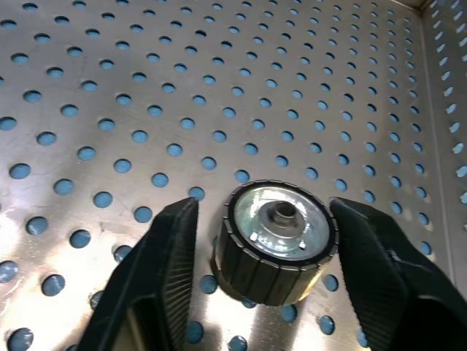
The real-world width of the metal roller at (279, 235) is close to 3.6 centimeters.
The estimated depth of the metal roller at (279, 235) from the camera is 8.8 centimeters.
